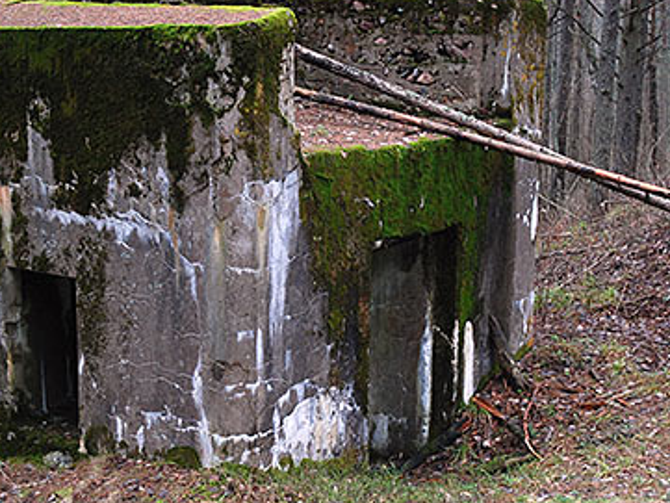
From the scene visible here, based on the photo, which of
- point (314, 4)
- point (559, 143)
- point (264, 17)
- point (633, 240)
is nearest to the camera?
point (264, 17)

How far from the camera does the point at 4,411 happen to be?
5.86 m

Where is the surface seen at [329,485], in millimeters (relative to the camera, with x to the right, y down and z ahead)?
(-40, 1454, 5489)

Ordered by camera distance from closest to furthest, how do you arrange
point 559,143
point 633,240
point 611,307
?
point 611,307 → point 633,240 → point 559,143

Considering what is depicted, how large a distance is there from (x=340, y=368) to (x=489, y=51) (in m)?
3.17

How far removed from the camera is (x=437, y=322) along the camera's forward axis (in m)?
6.95

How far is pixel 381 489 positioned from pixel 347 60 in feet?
12.6

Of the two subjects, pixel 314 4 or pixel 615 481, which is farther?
pixel 314 4

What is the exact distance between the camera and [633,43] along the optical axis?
14.1m

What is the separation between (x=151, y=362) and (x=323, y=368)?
3.72 feet

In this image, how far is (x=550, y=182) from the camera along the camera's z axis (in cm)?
1876

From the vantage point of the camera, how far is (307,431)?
18.4ft

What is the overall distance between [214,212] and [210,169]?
0.25m

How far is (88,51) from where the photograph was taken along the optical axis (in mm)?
5086

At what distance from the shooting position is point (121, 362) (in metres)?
5.36

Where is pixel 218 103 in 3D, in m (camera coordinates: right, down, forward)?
(-0.67, -0.85, 4.91)

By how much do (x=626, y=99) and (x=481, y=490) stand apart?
10229mm

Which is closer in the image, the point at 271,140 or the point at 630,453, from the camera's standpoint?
the point at 271,140

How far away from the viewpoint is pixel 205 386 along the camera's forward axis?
17.1 ft

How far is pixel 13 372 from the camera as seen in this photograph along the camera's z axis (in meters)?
5.85

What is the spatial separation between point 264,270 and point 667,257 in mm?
7238

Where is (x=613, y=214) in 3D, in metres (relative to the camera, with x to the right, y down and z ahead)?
(4.44, -0.60, 14.22)

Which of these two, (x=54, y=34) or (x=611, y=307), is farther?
(x=611, y=307)
